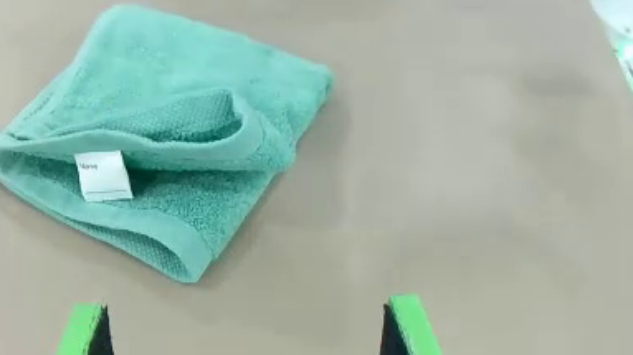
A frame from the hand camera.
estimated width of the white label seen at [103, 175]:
3 centimetres
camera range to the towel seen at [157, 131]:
37 centimetres
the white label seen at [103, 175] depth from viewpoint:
35 centimetres
